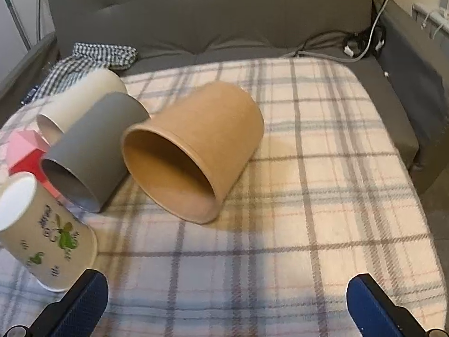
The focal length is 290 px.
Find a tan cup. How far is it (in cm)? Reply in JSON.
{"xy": [219, 138], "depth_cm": 18.7}
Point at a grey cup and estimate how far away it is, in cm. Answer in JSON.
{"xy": [84, 166], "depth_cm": 20.5}
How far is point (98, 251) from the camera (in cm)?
21.9
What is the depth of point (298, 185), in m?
0.24
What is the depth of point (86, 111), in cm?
24.7
